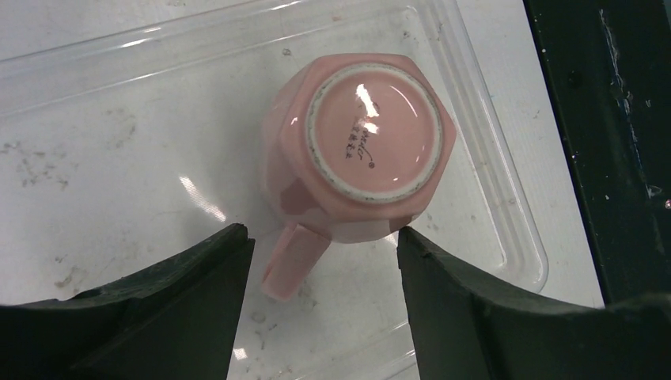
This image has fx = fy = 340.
[request] does the gripper need to shift left to line up with the pink mug at (360, 146)
A. Yes
B. No
[reply] B
